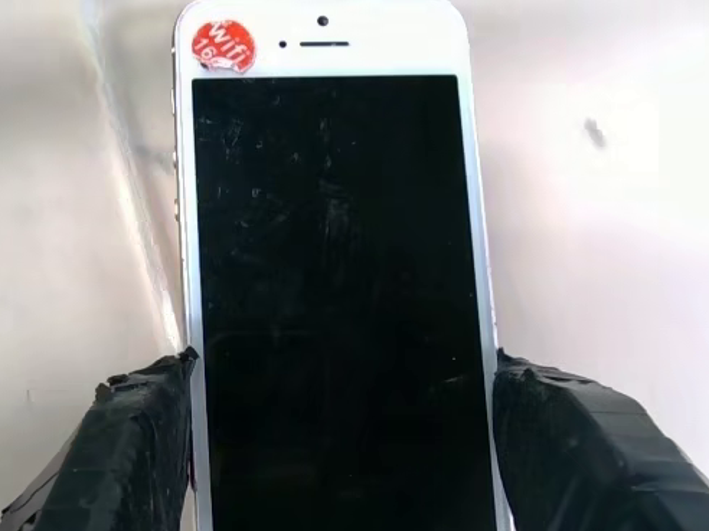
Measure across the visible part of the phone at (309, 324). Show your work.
Physical span ≈ 5.4 cm
Edge pixels: (185, 332), (493, 314)
Apparent span = √((493 - 185)² + (332 - 314)²) = 309 px
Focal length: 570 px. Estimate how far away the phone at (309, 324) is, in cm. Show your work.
Distance = focal length · physical span / apparent span = 570 · 5.4 / 309 = 10.0 cm
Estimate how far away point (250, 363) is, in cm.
9.7
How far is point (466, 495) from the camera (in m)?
0.095
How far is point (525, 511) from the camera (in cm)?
8.5
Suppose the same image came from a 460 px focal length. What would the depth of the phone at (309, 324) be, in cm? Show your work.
Distance = focal length · physical span / apparent span = 460 · 5.4 / 309 = 8.0 cm
